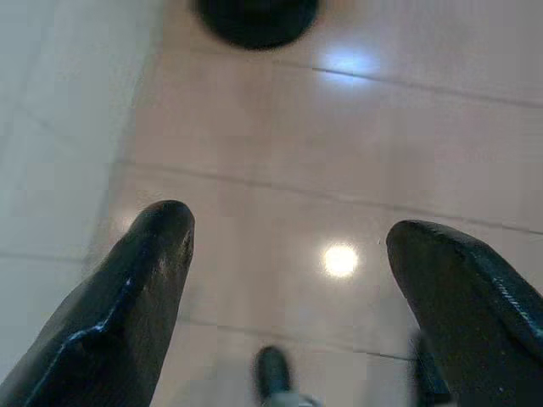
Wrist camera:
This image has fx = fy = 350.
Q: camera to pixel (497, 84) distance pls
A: Approximately 79.1 cm
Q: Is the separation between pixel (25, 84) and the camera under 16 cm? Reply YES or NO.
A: NO
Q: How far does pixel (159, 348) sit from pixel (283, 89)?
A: Approximately 77.3 cm
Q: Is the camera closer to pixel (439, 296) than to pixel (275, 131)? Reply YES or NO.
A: YES
